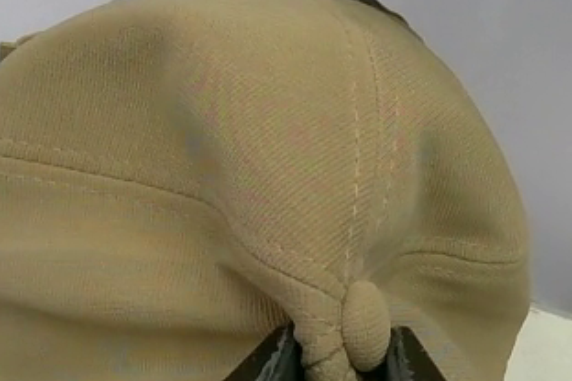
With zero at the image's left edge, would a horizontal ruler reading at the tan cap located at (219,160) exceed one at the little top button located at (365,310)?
no
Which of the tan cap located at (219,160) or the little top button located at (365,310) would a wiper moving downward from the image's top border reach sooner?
the tan cap
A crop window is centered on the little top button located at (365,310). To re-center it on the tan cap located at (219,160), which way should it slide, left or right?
left
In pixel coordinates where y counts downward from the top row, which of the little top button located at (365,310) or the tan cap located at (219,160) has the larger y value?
the little top button
